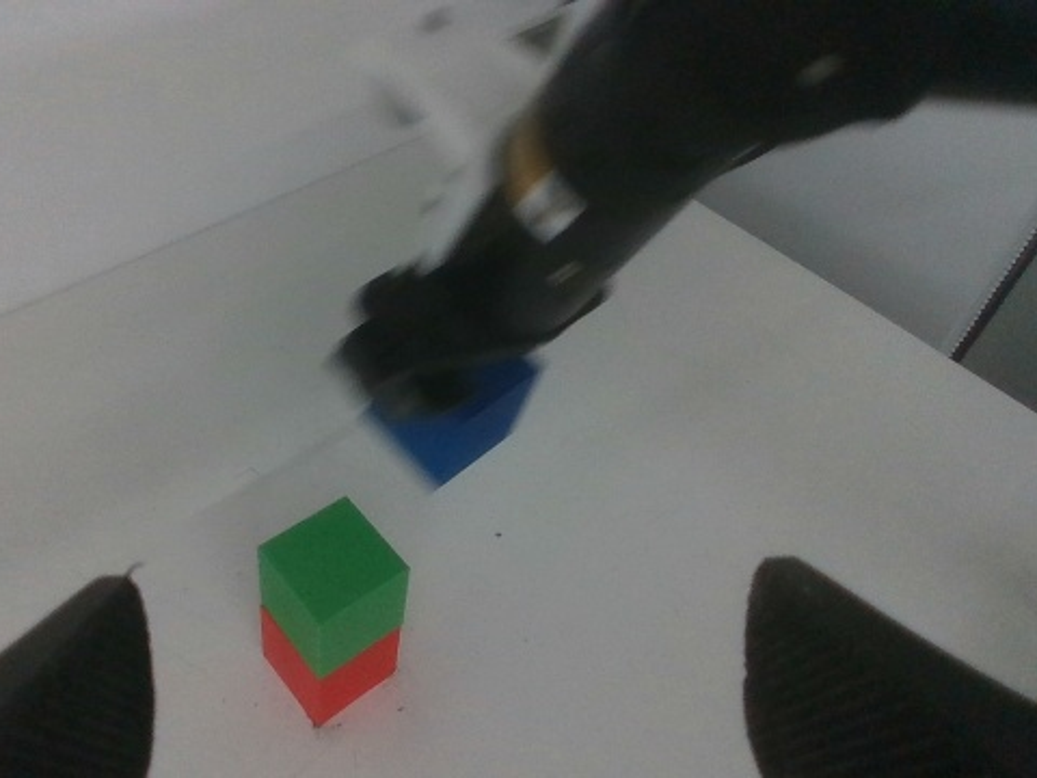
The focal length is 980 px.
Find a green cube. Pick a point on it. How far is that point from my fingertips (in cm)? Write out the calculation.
Where the fingertips would meet: pixel (456, 629), depth ≈ 11.9 cm
Green cube: pixel (335, 573), depth ≈ 43.3 cm
Forward = object depth − fingertip depth = 43.3 − 11.9 = 31.4 cm
Right of the fingertips ≈ -4.3 cm
Down from the fingertips ≈ 5.1 cm
Distance = √(forward² + right² + down²) = √(31.4² + (-4.3)² + 5.1²) = 32.1 cm
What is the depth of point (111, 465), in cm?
60.0
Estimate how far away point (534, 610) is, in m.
0.54
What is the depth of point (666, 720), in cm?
50.5
